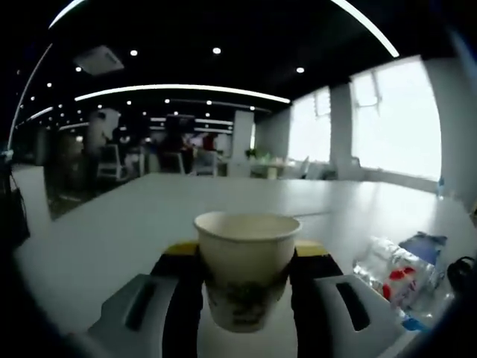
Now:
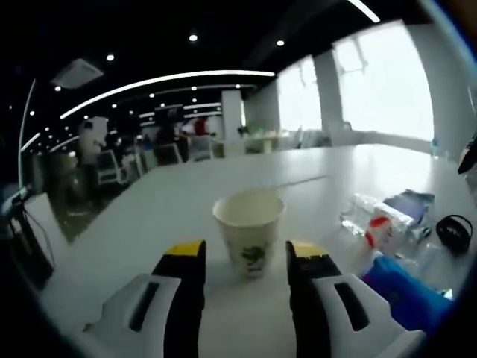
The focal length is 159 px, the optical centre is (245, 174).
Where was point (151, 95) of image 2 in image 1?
[166, 101]
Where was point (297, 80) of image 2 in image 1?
[310, 110]
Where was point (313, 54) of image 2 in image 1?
[330, 85]
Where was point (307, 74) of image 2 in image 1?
[321, 105]
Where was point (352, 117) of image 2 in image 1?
[361, 153]
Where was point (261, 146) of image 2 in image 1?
[266, 172]
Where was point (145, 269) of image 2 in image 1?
[106, 281]
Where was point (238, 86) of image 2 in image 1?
[252, 108]
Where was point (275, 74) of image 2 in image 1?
[290, 101]
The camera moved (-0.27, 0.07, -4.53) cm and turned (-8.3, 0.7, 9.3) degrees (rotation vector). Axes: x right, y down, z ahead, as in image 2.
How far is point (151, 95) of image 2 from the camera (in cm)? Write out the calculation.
In image 1: (166, 101)
Lens distortion: too large to triangulate
Estimated depth ≈ 397.2 cm
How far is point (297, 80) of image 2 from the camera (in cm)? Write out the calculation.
In image 1: (310, 110)
Lens distortion: too large to triangulate
Estimated depth ≈ 332.8 cm
